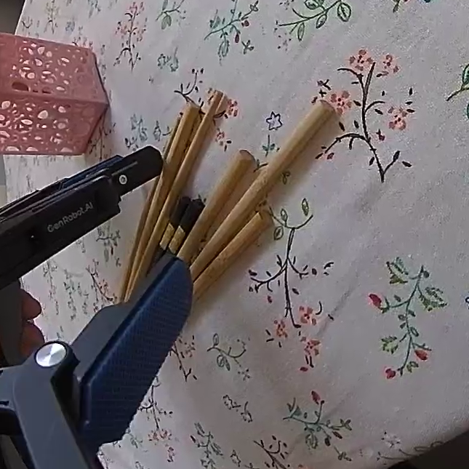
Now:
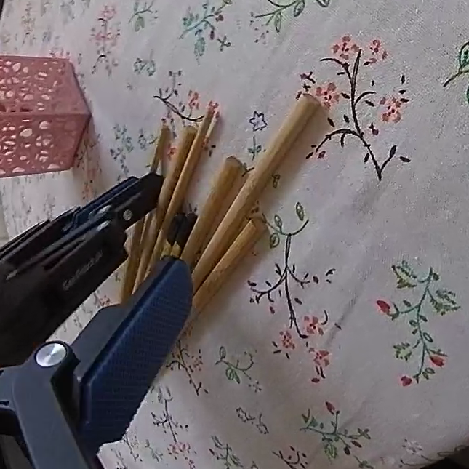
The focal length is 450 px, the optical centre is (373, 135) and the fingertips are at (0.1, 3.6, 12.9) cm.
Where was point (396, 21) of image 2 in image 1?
[409, 39]
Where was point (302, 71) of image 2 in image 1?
[319, 78]
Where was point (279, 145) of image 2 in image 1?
[293, 145]
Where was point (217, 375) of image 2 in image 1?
[208, 362]
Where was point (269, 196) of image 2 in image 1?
[278, 192]
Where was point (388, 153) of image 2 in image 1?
[392, 158]
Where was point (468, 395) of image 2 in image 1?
[448, 390]
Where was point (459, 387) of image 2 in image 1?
[440, 382]
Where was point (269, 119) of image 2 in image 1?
[285, 120]
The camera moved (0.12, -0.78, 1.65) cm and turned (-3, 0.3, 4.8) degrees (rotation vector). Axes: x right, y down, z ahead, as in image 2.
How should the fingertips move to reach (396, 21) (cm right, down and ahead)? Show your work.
Same point in image 1: (409, 39)
Lens distortion: small
Without the rotation = (409, 39) rotated by (3, -0.3, -4.8) degrees = (398, 12)
Parallax in y = 12 - 21 = -9 px, too small to triangulate
Depth: about 16.3 cm
Right of the camera = (x - centre x) * depth / focal length = (396 - 373) * 16.3 / 450 = 0.8 cm
Down from the camera = (y - centre y) * depth / focal length = (21 - 135) * 16.3 / 450 = -4.1 cm
Offset = (right, down, depth) - fingertips = (0.8, -4.1, 16.3) - (0.1, 3.6, 12.9) = (0.7, -7.7, 3.4) cm
Between the fingers? no
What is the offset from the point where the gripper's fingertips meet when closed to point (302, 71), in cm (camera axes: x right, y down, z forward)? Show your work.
Same point in image 1: (319, 78)
Lens distortion: small
Without the rotation = (319, 78) rotated by (3, -0.3, -4.8) degrees = (311, 59)
Parallax in y = 59 - 71 = -12 px
Pixels from centre = 59 - 135 = -76 px
Depth = (focal length * move down - pixels from centre * move ahead) / parallax = (450 * (-0.78) - (-76) * 1.65) / (-12) = (-351 - (-125.4)) / (-12) = -225.6 / (-12) = 18.8 cm
Right of the camera = (x - centre x) * depth / focal length = (302 - 373) * 18.8 / 450 = -3.0 cm
Down from the camera = (y - centre y) * depth / focal length = (71 - 135) * 18.8 / 450 = -2.7 cm
Offset = (right, down, depth) - fingertips = (-3.0, -2.7, 18.8) - (0.1, 3.6, 12.9) = (-3.1, -6.3, 5.9) cm
Between the fingers? no
